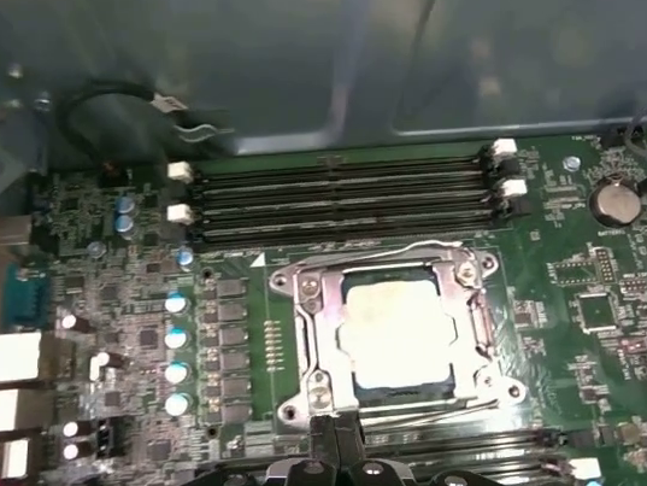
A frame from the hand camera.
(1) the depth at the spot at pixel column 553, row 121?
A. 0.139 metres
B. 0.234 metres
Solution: B. 0.234 metres
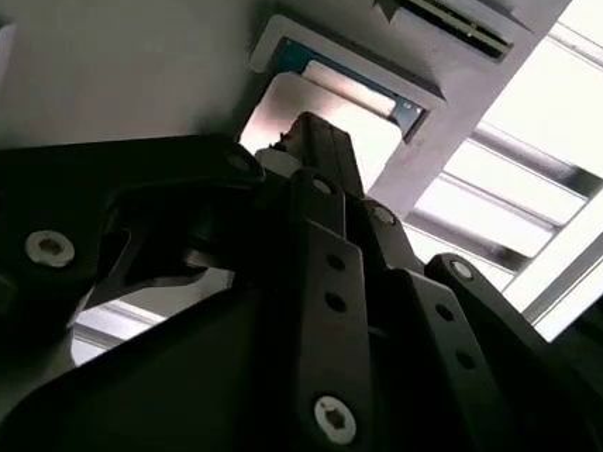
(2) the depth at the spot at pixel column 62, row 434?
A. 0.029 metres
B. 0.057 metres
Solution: B. 0.057 metres
